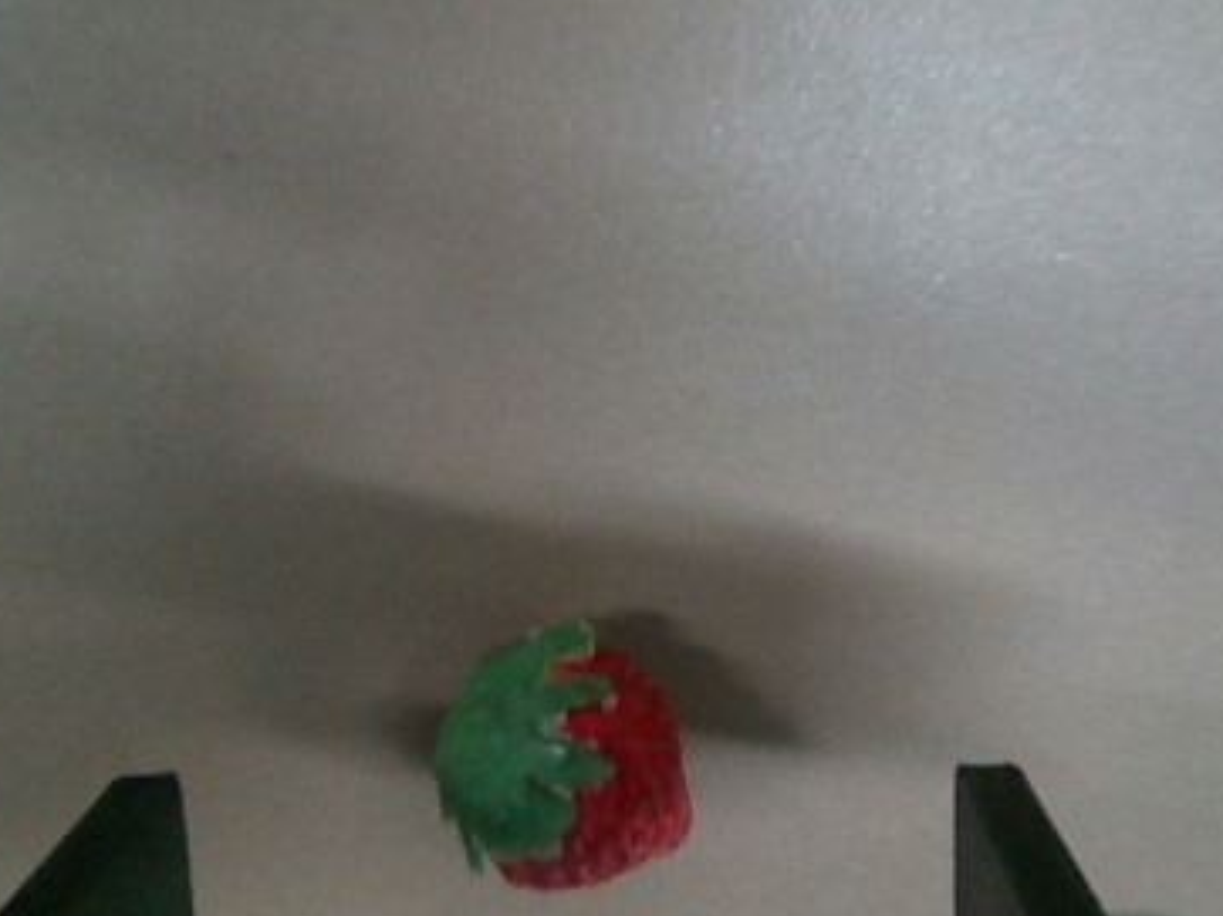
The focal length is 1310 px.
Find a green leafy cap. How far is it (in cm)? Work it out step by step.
Pixel: (511, 768)
Edges: (507, 648), (548, 853)
Size in the image = sqrt((548 - 507)**2 + (853 - 648)**2) = 209 px
True size ~ 2.5 cm
Distance from the camera = focal length * true size / size in the image = 1310 * 2.5 / 209 = 15.7 cm
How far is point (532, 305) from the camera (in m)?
0.167
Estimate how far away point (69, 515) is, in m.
0.169
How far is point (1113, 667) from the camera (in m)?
0.183
